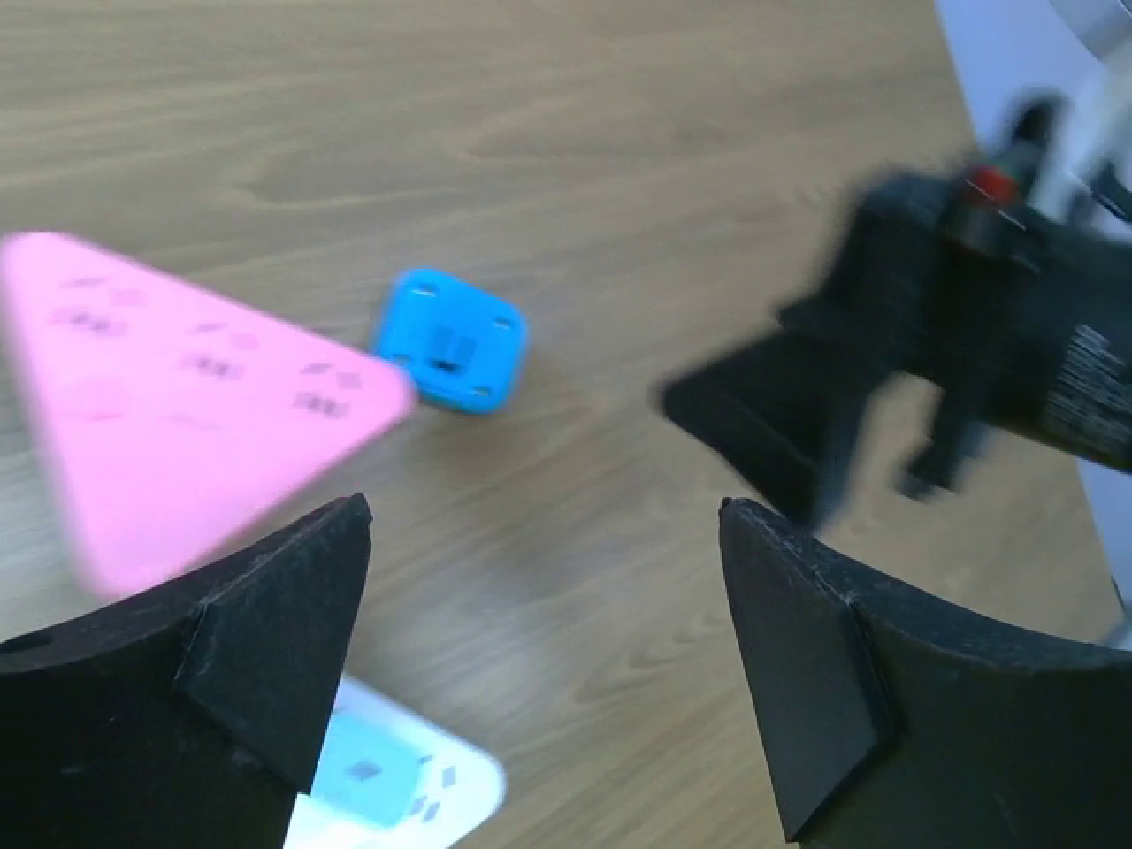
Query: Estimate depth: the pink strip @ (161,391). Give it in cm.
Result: ~24.5 cm
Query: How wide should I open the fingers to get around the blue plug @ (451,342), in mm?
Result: ~69 mm
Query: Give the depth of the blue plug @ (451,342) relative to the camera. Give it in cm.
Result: ~32.1 cm
